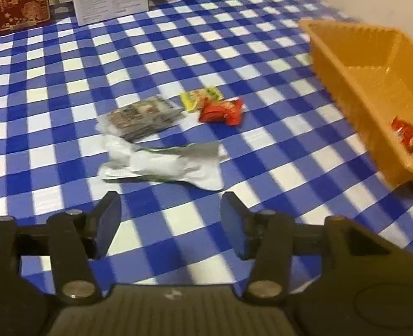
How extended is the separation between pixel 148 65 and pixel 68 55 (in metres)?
0.129

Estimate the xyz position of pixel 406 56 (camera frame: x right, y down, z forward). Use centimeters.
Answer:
(32.5, -16.0, 41.3)

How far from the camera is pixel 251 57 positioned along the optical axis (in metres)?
0.439

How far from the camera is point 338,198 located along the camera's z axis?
0.289 m

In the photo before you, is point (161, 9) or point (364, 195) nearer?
point (364, 195)

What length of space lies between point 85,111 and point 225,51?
0.223 metres

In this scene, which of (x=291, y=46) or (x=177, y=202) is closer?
(x=177, y=202)

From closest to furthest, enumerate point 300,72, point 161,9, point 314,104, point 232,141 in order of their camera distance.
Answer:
point 232,141
point 314,104
point 300,72
point 161,9

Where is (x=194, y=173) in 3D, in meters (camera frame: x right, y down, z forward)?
(-0.011, 0.005, 0.295)

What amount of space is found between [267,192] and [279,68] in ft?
0.705

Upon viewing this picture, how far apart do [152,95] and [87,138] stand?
98 millimetres

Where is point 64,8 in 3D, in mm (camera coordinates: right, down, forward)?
(-276, -307, 520)

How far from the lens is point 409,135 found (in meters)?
0.322

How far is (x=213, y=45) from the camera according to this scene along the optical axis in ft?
1.485

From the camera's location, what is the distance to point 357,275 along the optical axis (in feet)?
0.216

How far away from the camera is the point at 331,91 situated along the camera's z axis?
0.381 metres

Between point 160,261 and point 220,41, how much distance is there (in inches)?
13.92

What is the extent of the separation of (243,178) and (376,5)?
1.624 feet

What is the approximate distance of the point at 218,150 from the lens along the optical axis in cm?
30.1

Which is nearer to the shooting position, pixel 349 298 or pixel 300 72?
pixel 349 298

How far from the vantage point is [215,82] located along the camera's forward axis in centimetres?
39.3

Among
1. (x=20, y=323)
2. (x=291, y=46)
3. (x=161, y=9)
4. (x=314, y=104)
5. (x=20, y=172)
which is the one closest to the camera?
(x=20, y=323)

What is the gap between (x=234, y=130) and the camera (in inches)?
13.39
